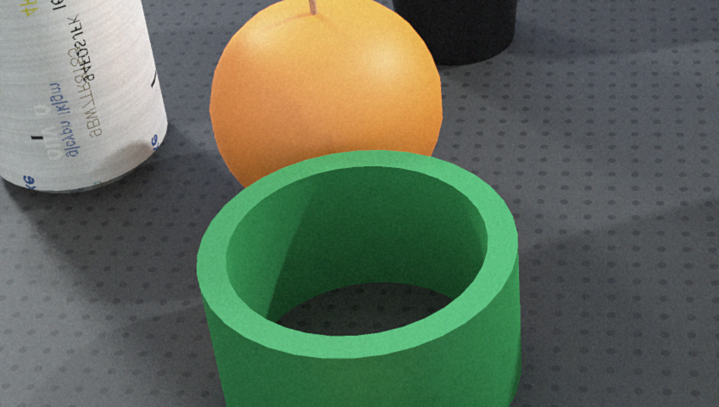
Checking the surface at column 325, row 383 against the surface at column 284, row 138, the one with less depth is the surface at column 325, row 383.
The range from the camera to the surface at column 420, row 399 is three hundred seventy-four millimetres.
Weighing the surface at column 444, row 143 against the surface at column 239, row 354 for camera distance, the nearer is the surface at column 239, row 354.
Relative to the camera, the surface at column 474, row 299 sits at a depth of three hundred seventy-four millimetres.
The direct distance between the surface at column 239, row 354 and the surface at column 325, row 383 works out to twenty-seven millimetres.
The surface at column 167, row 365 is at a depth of four hundred thirty-five millimetres.
